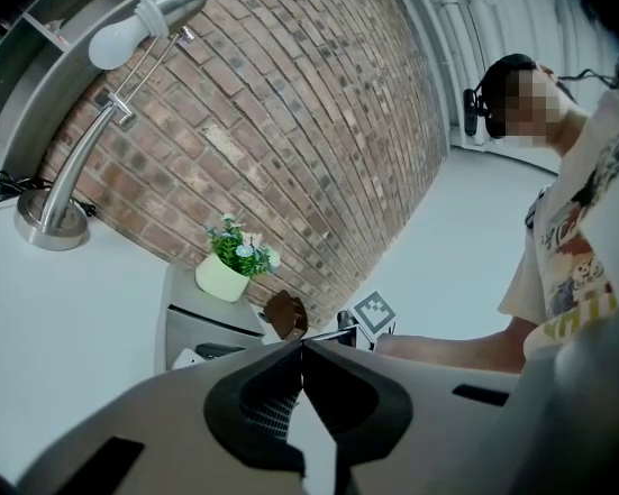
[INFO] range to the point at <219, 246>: 35.4 centimeters
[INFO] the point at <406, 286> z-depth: 91.8 centimeters
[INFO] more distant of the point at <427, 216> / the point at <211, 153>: the point at <427, 216>
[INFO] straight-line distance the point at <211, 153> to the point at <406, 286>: 109.1 centimeters
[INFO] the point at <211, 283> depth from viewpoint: 33.9 centimeters
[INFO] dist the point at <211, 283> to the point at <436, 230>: 125.6 centimeters
